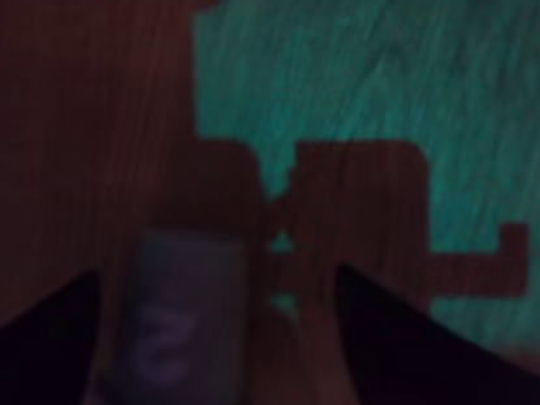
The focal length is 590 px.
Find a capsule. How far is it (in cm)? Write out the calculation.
Location: (178, 340)
Opposite edges: (116, 341), (245, 341)
Apparent span = 245 − 116 = 129 px
Actual span ≈ 3.0 cm
Distance from the camera = focal length × actual span ÷ apparent span = 590 × 3.0 ÷ 129 = 13.7 cm
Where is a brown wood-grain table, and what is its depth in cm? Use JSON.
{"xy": [422, 87], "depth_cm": 13.7}
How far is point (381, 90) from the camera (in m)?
0.138
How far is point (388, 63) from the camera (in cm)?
13.7
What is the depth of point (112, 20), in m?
0.141
